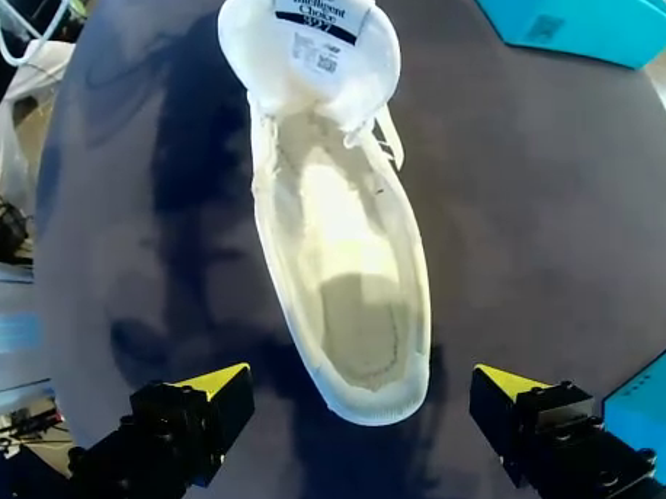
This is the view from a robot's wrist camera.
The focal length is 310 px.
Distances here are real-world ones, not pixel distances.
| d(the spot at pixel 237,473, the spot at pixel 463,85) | 42.6 cm. |
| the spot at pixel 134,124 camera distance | 27.0 cm. |
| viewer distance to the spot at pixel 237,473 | 21.9 cm. |
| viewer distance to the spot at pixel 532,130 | 23.7 cm. |
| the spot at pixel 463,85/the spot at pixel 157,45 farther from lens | The spot at pixel 157,45. |
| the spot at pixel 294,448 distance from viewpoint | 21.9 cm. |
